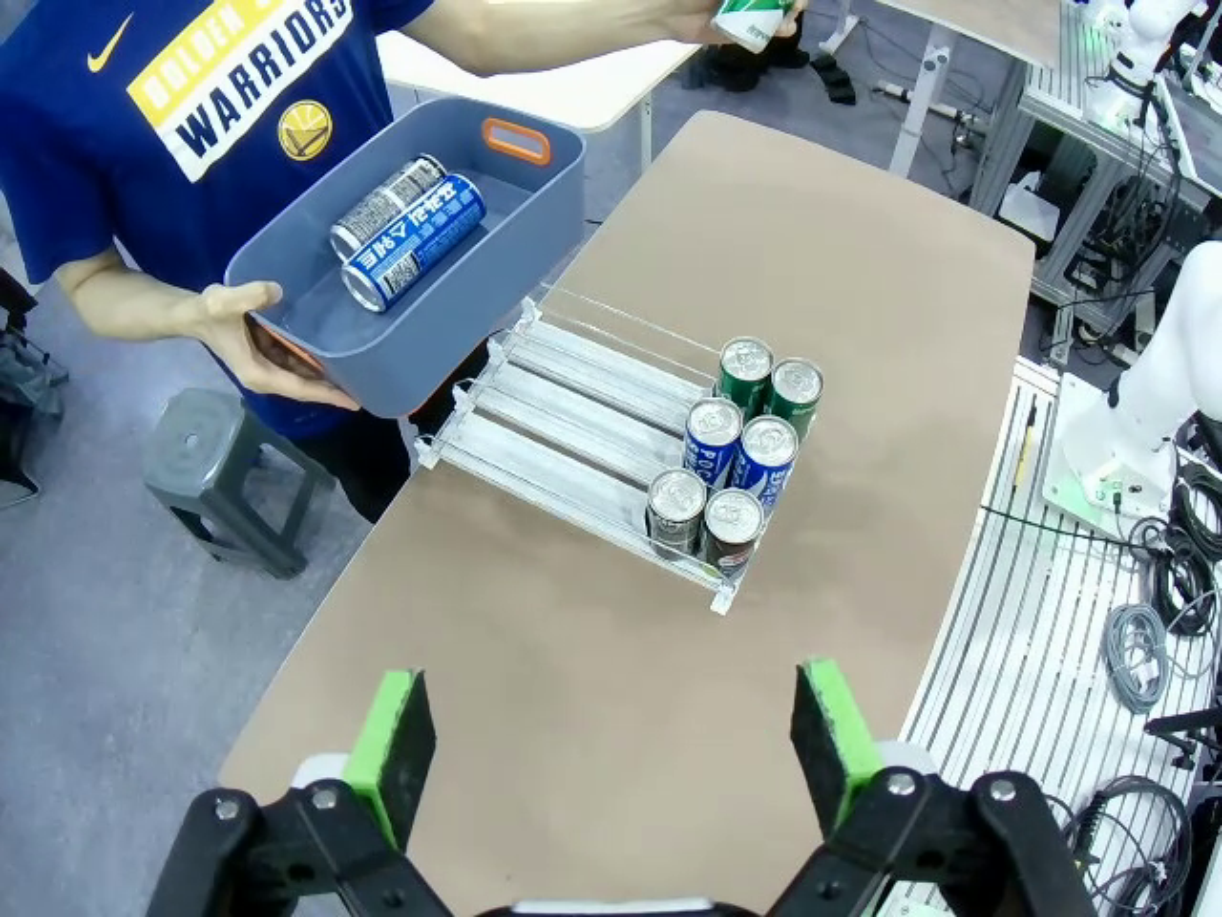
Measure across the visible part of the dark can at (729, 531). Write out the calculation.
Real span ~ 4.7 cm
Opposite edges: (705, 520), (754, 542)
Apparent span = sqrt((754 - 705)**2 + (542 - 520)**2) = 54 px
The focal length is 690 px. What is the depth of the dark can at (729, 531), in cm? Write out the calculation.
Distance = focal length * real span / apparent span = 690 * 4.7 / 54 = 60.1 cm
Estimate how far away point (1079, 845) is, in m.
0.618
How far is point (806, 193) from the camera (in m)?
0.939
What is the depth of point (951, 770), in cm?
70.8
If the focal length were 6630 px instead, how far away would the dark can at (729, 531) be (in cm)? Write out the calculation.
Distance = focal length * real span / apparent span = 6630 * 4.7 / 54 = 577.1 cm
